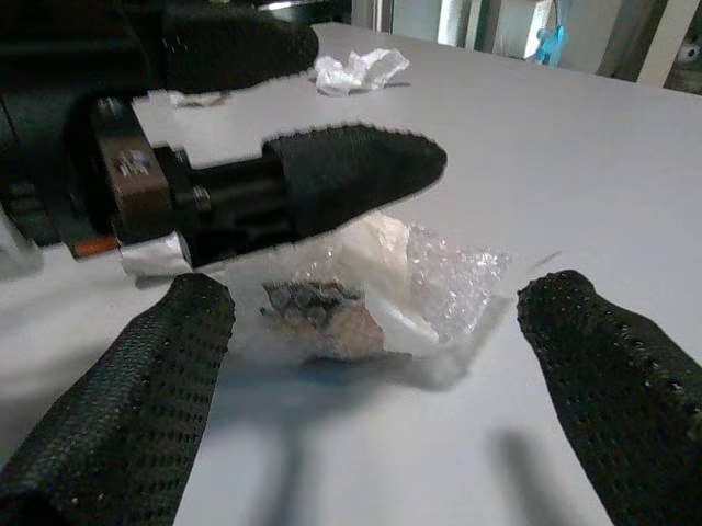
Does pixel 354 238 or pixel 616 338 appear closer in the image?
pixel 616 338

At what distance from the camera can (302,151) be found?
104mm

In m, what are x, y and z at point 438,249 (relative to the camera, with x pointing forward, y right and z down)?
(0.197, 0.039, -0.004)

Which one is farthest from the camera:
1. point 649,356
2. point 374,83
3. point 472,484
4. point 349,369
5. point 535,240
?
point 374,83

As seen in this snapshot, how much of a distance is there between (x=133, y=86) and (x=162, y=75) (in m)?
0.03

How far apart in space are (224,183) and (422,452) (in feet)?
0.37

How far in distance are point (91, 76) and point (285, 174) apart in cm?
4.3

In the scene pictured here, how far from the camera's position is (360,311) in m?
0.17

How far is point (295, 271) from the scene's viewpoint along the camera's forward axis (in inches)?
6.86

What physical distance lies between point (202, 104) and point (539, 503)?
47.2 cm

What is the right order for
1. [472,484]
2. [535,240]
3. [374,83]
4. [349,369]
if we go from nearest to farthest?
[472,484], [349,369], [535,240], [374,83]

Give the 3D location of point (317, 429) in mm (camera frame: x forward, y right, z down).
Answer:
(161, -12, 62)

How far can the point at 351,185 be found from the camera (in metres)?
0.11

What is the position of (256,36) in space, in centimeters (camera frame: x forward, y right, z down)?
(13.1, -2.8, -6.6)

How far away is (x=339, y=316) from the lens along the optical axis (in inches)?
6.66

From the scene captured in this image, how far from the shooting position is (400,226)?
20.2cm

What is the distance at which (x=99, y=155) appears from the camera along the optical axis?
0.09 metres

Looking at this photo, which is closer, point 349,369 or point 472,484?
point 472,484

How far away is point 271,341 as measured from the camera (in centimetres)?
17.9

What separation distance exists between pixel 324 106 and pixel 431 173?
36.6 cm

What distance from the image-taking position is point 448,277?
18.9cm

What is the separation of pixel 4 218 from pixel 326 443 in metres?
0.12

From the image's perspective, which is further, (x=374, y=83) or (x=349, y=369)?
(x=374, y=83)
